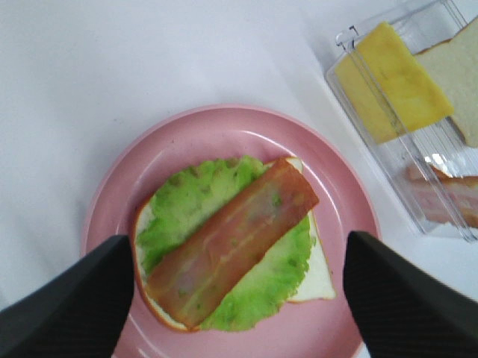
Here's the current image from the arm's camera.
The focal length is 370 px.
[INFO] pre-approach fingertip alignment for the plate located at [314, 328]: 5.8 centimeters right; 13.8 centimeters down
[INFO] approach-axis distance from fingertips to the bread slice located at [450, 63]: 24.6 centimeters
[INFO] L/R offset from the gripper to the bacon strip located at [190, 283]: 2.8 centimeters left
[INFO] Up/down to aim the jaws at the bread slice located at [450, 63] (camera frame): up
[INFO] fingertip-to-bread slice located at [450, 63] lateral offset: 19.8 centimeters right
